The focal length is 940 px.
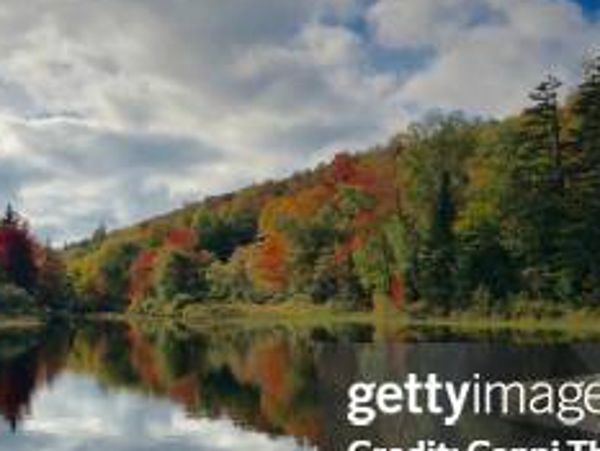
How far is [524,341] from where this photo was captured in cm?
5556

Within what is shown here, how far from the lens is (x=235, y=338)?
70.3 meters

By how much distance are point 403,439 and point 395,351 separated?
27617 mm

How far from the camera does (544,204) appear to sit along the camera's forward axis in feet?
265

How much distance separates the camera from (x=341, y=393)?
34.5m

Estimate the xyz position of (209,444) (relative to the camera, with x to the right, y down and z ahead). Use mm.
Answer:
(-2337, 5630, 23745)

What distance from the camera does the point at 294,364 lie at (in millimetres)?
46406

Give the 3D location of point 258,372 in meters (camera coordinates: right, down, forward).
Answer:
(-1.98, 6.84, 43.35)

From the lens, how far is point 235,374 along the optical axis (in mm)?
42607

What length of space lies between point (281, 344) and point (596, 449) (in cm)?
4133

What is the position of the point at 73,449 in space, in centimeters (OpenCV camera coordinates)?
(-572, 566, 2291)

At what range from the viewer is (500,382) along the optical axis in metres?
35.8

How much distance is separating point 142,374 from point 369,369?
10.6 m

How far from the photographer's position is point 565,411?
87.8ft

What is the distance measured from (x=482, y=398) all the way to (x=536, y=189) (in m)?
53.3

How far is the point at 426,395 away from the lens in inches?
1301
